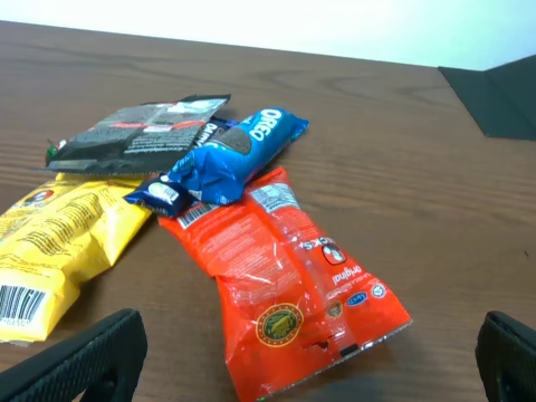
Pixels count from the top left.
### Quick sanity check: is the blue packet at (220, 165) closer than 0.1 meters to the end effector tips? Write 1 for yes and 0 for no.
0

### If the end effector travels 0.079 meters straight along where it's pointed, does it stop short of the yellow packet at (56, 239)? Write 1 for yes and 0 for no.
1

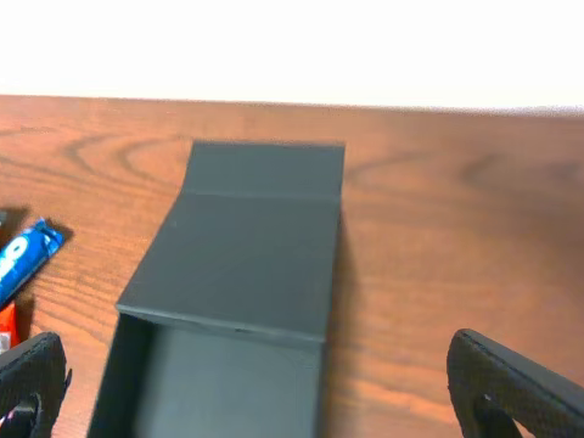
### Quick sanity check: is the black box at (212, 376) closer than 0.8 meters to the end effector tips? Write 1 for yes and 0 for no.
1

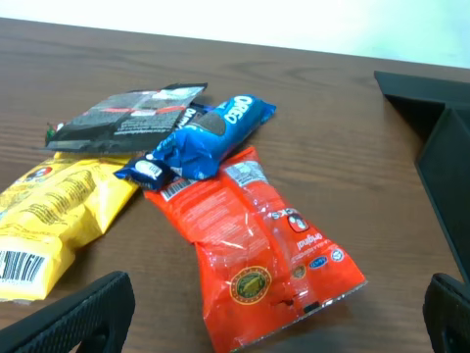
### Quick sanity check: is the blue packet at (199, 145) closer than 0.11 meters to the end effector tips? Write 1 for yes and 0 for no.
0

